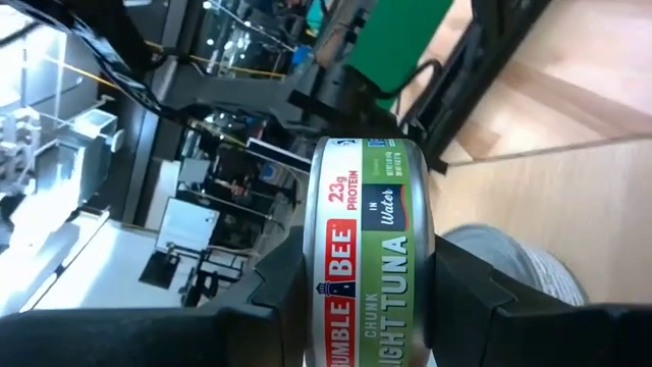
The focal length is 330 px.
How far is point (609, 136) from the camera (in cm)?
19.5
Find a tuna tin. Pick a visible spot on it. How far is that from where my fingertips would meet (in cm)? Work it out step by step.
Where the fingertips would meet: at (359, 244), depth: about 11.0 cm
Tuna tin: at (369, 267), depth: about 8.0 cm
Ahead = object depth - fingertip depth = 8.0 - 11.0 = -3.0 cm
Right of the fingertips: about 0.0 cm
Down from the fingertips: about 0.0 cm
Straight-line distance = sqrt(ahead^2 + right^2 + down^2) = sqrt((-3.0)^2 + 0.0^2 + 0.0^2) = 3.0 cm
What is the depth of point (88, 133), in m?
3.86
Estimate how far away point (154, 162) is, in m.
4.25
